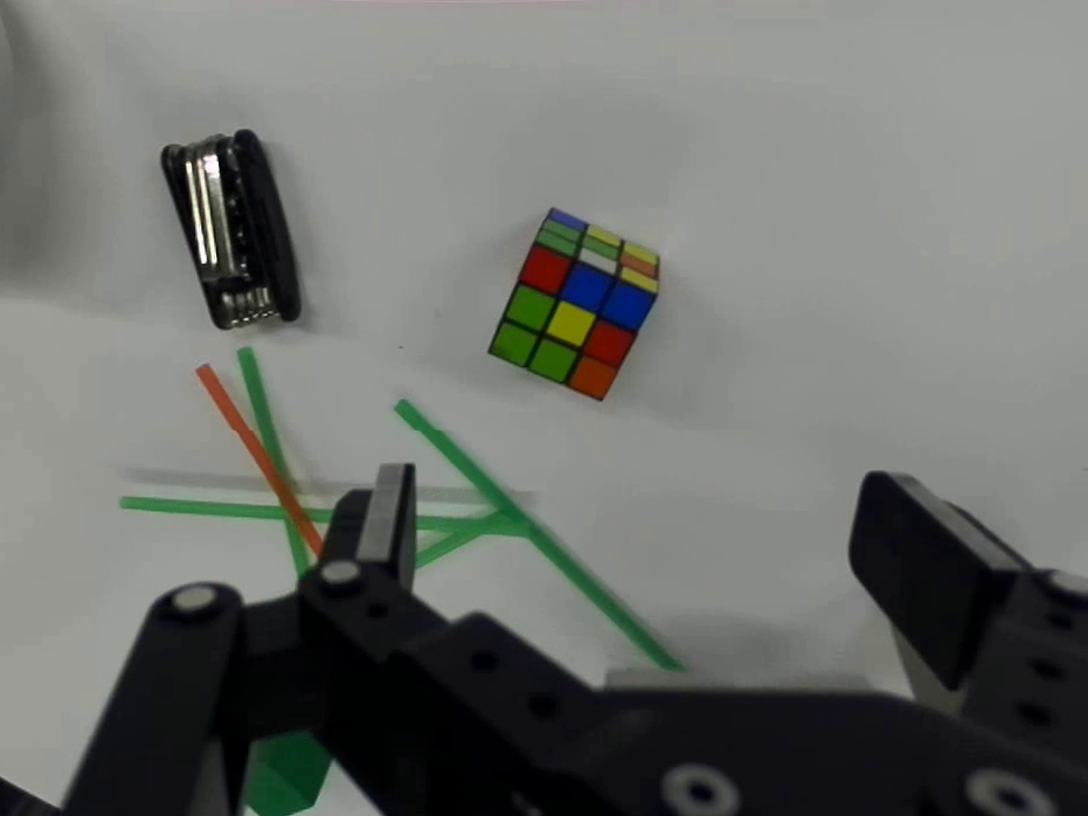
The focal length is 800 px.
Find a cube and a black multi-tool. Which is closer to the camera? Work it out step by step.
Cube: at (573, 309), depth ≈ 32.3 cm
Black multi-tool: at (233, 228), depth ≈ 36.6 cm
Depths: 32.3 < 36.6
Answer: cube
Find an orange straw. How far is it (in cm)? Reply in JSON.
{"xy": [256, 449], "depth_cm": 43.9}
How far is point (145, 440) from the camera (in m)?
0.47
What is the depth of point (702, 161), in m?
0.33
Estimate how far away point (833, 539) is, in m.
0.41
